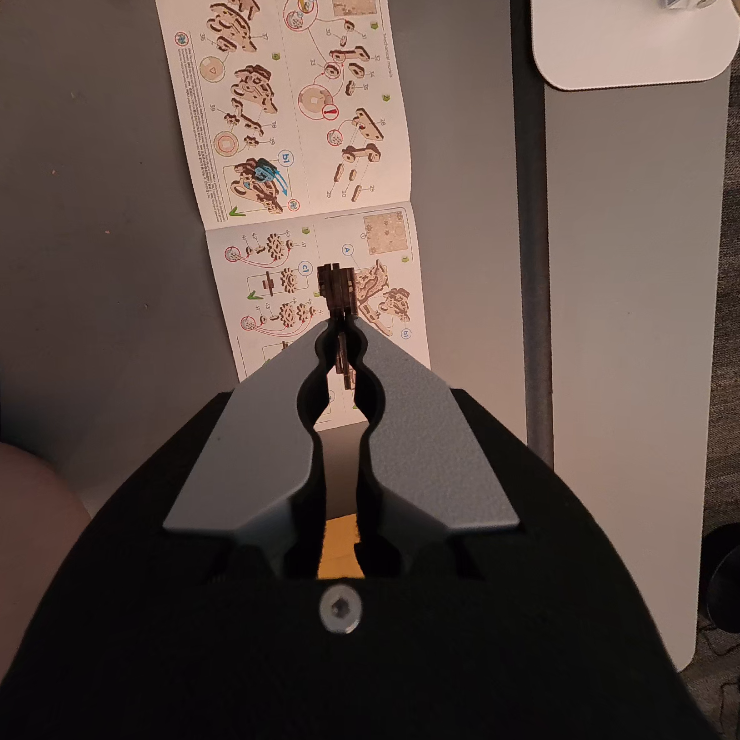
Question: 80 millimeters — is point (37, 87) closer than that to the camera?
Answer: No.

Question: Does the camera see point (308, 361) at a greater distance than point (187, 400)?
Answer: No.

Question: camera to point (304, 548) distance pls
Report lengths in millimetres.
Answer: Relative to the camera, point (304, 548) sits at a depth of 256 millimeters.

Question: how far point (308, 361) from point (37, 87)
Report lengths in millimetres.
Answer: The estimated distance from point (37, 87) to point (308, 361) is 254 millimeters.

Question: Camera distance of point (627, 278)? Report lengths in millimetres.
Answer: The image puts point (627, 278) at a depth of 307 millimeters.

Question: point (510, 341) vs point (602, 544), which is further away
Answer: Between point (510, 341) and point (602, 544), the object deeper in the scene is point (510, 341).

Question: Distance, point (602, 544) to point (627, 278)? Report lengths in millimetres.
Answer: A straight line from point (602, 544) to point (627, 278) would be 312 millimeters long.

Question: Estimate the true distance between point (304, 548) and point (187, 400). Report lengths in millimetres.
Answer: The real-world distance between point (304, 548) and point (187, 400) is approximately 131 millimeters.

